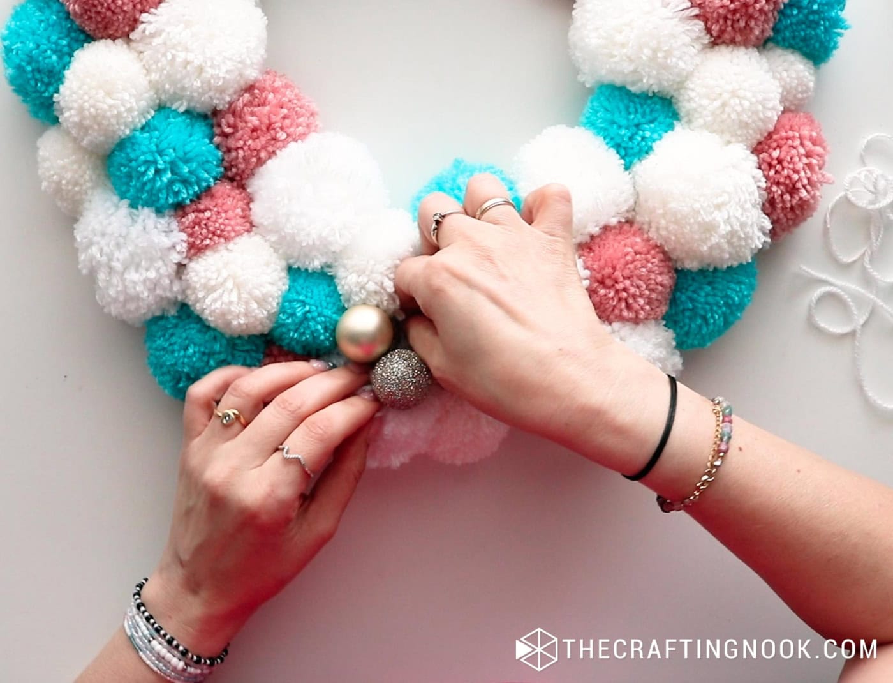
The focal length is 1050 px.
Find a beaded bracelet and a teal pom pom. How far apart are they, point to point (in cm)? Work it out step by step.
Beaded bracelet: pixel (714, 460), depth: about 52.7 cm
Teal pom pom: pixel (194, 350), depth: about 57.8 cm
Difference across the image: about 27.8 cm
Depth difference = 57.8 - 52.7 = 5.1 cm
Straight-line distance = sqrt(difference across the image^2 + depth difference^2) = sqrt(27.8^2 + 5.1^2) = 28.3 cm
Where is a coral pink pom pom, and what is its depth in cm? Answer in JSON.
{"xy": [793, 170], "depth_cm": 58.0}
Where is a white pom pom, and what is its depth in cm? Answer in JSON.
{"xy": [703, 200], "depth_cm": 56.5}
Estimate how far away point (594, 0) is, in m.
0.59
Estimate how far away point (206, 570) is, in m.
0.57
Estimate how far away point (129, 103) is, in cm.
55.8
